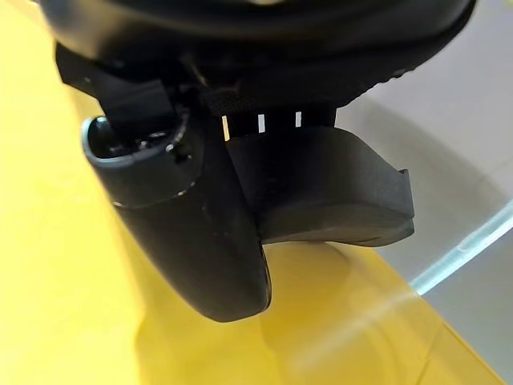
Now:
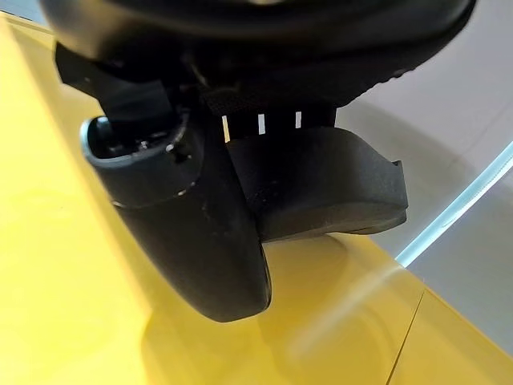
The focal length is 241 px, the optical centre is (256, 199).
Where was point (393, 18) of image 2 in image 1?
on the gripper
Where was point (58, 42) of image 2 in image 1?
on the gripper
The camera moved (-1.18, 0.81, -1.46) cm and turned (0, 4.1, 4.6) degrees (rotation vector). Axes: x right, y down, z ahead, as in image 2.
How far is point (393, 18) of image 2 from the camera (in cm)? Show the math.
Match in image 1: it moves with the camera, so can't triangulate
Depth: about 3.9 cm
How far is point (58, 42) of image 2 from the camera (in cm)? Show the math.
Match in image 1: it moves with the camera, so can't triangulate
Depth: about 5.1 cm
